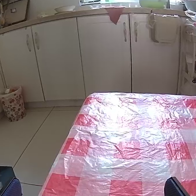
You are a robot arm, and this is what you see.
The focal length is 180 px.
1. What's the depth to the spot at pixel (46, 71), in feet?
roughly 4.6 feet
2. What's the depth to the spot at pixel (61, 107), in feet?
roughly 5.0 feet
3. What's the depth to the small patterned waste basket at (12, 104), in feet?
roughly 4.4 feet
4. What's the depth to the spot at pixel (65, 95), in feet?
roughly 4.8 feet
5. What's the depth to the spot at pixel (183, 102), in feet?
roughly 1.8 feet
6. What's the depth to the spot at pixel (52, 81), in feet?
roughly 4.7 feet
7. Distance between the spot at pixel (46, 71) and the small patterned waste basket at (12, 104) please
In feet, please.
roughly 1.3 feet
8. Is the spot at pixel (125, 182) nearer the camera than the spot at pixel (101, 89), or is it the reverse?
the spot at pixel (125, 182)
